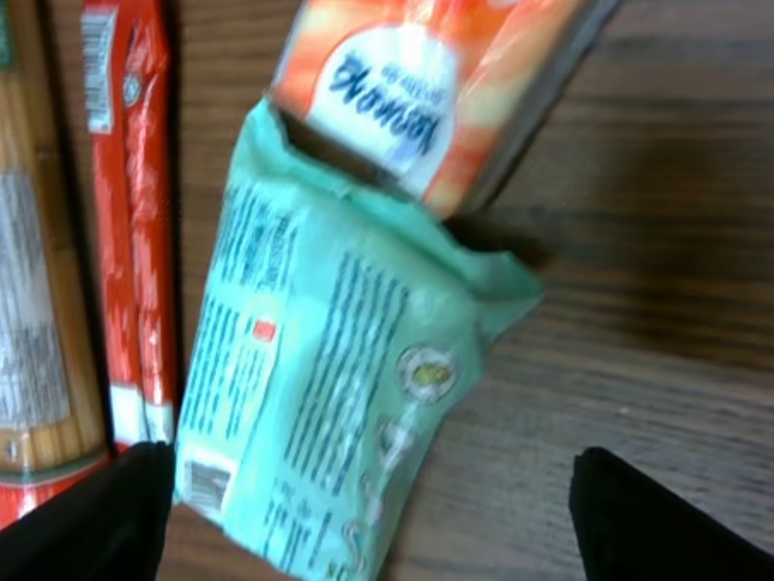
Listing the red stick sachet seen at 134,204 and the orange sachet seen at 430,59 by position from left to right, someone accidentally reversed the order. Which ended up last, the red stick sachet seen at 134,204 or the orange sachet seen at 430,59? the red stick sachet
If a visual-servo error is the red stick sachet seen at 134,204's pixel position minus the teal packet seen at 321,376's, does the x part of that error point left or right? left
In a depth image where larger numbers mean farther from the camera, which would have the larger value, the orange sachet seen at 430,59 or the red stick sachet seen at 134,204? the red stick sachet
